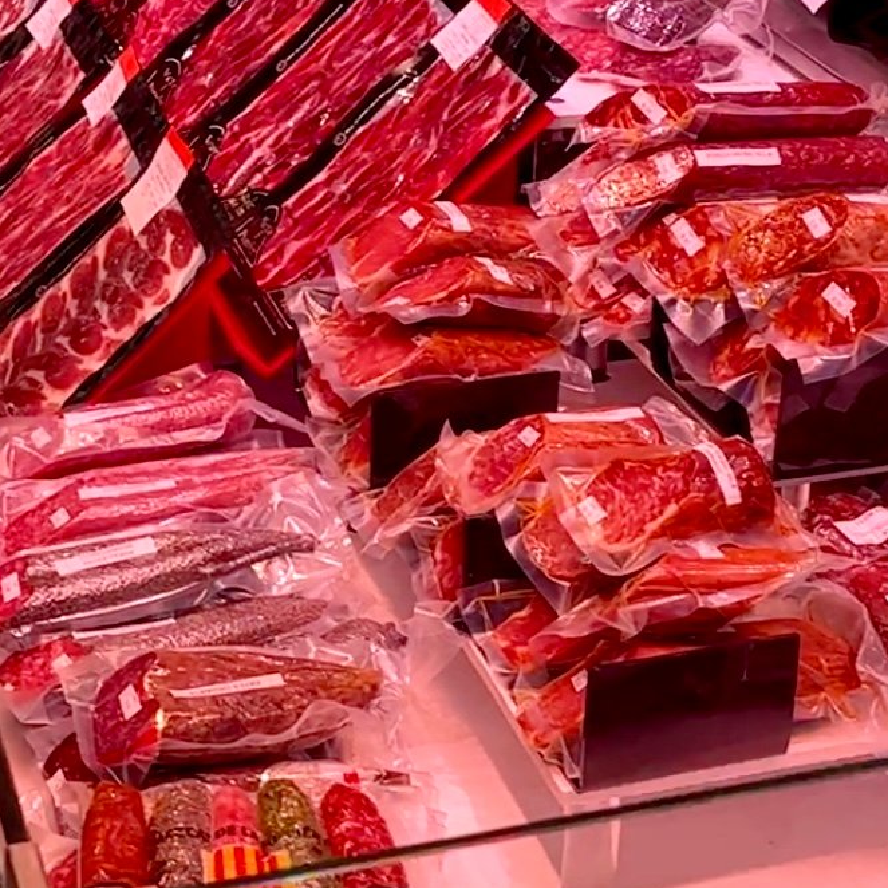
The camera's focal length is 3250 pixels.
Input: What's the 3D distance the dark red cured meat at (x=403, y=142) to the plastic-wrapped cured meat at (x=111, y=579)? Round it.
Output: 50 centimeters
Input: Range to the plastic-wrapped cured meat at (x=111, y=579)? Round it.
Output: 205 centimeters
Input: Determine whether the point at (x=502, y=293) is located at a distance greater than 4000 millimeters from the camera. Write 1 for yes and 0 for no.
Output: 0
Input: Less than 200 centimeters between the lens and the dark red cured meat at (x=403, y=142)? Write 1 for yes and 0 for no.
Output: 0
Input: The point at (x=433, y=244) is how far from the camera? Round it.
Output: 220 centimeters
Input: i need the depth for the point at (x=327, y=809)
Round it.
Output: 187 centimeters
